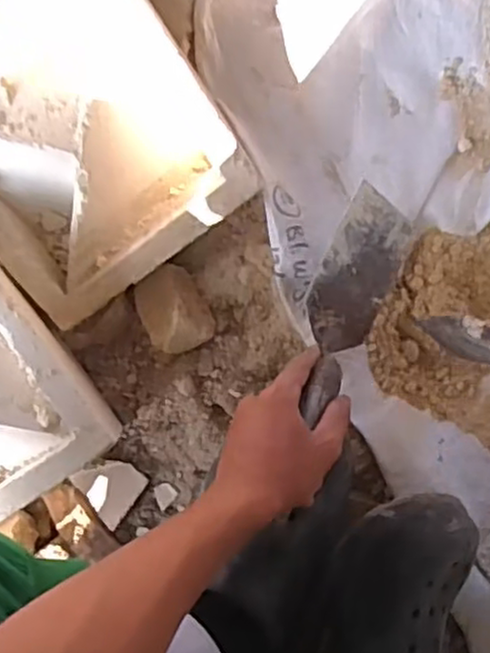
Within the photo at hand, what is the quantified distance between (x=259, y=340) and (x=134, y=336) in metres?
0.110

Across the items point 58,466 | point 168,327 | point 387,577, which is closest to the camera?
point 387,577

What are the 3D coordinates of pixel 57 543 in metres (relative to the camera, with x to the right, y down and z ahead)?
(-0.155, 0.179, 0.572)

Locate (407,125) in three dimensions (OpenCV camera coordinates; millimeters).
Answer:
(135, -163, 623)

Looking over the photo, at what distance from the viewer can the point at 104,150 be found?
54.7 centimetres

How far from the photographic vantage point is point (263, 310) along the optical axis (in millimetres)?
610

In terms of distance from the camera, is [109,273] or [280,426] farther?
[109,273]

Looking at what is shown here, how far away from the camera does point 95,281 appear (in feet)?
1.904

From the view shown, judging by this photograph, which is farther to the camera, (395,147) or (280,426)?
(395,147)

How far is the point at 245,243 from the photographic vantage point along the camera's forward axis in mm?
612

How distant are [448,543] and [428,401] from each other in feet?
0.519

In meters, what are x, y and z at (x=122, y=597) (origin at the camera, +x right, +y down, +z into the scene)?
(-0.059, 0.130, 0.328)

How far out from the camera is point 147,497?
60.7 cm

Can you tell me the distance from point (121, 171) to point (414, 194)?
23.6 cm

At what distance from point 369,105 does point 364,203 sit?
106mm

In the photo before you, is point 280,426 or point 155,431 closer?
point 280,426

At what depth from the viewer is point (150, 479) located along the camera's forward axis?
1.993 ft

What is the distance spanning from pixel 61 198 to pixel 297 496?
11.24 inches

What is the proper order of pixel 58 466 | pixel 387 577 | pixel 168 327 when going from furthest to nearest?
1. pixel 168 327
2. pixel 58 466
3. pixel 387 577

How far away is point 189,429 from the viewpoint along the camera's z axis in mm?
612

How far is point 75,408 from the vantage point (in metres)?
0.530

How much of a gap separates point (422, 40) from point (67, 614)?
21.04 inches

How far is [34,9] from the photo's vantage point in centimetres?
52.5
